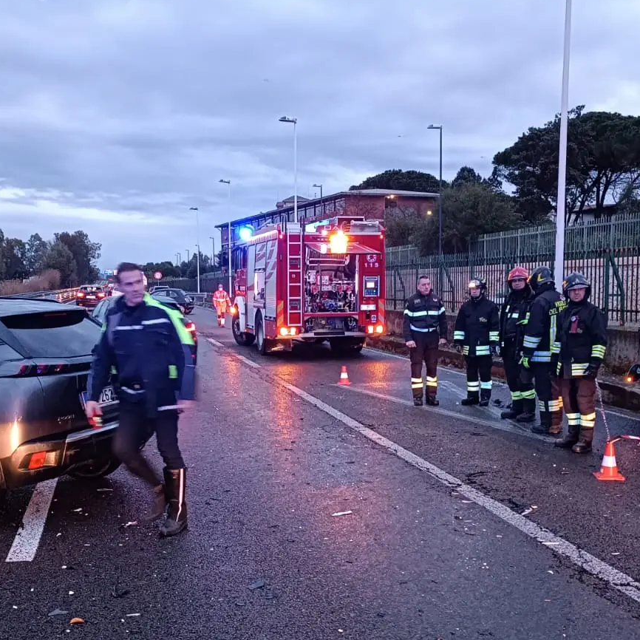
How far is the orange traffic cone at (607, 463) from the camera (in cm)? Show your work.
Opposite edges: (609, 439), (620, 481)
Real size ≈ 37.8 cm
Apparent size = √((620 − 609)² + (481 − 439)²) = 43 px
Focal length ≈ 840 px
Depth = focal length × real size / apparent size = 840 × 37.8 / 43 = 738.4 cm
